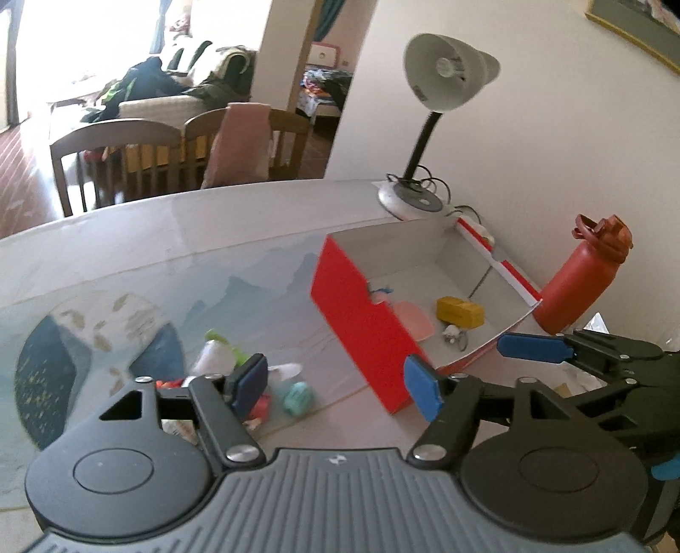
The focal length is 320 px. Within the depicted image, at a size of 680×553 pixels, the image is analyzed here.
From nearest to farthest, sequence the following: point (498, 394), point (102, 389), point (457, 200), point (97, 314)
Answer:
point (498, 394), point (102, 389), point (97, 314), point (457, 200)

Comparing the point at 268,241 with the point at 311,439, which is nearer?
the point at 311,439

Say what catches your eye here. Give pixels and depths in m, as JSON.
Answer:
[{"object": "red box", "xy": [361, 322], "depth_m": 0.359}, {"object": "white bottle", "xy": [216, 354], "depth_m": 0.304}, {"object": "red flask", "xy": [581, 277], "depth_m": 0.453}, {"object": "grey lamp", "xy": [445, 71], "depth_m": 0.417}, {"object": "desk", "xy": [169, 255], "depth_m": 0.432}]

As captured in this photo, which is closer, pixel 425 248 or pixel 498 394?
pixel 498 394

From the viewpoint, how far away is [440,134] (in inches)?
32.74

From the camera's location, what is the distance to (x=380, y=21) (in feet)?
2.736

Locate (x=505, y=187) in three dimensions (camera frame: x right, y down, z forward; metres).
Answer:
(0.439, -0.248, 0.718)

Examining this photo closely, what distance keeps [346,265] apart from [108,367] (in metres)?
0.306

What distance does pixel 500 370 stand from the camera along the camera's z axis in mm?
439

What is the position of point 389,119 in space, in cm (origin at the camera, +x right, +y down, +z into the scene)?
(17.9, -55.0, 96.4)

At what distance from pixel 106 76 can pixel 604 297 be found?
424.0cm

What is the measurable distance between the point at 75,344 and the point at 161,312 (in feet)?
0.420

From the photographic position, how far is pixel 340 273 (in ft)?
1.228

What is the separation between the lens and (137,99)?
55.73 inches

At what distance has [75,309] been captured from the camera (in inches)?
12.50

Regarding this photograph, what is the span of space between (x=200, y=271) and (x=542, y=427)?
44.5 centimetres

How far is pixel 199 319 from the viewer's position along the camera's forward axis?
37.3 cm

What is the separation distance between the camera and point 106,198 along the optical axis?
1.650m
